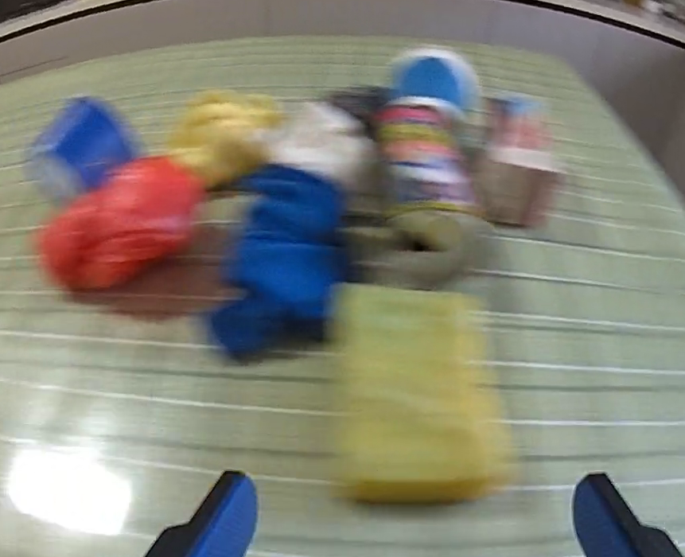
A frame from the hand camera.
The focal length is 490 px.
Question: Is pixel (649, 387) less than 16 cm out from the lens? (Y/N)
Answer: N

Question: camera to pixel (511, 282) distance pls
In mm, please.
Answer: 266 mm from the camera.

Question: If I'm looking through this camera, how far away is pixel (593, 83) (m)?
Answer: Its depth is about 1.542 m.

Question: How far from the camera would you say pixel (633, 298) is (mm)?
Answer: It's roughly 259 mm from the lens.

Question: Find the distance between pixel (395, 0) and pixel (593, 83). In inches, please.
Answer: I'd say 30.9 in.

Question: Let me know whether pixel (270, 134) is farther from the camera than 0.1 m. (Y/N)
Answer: Y

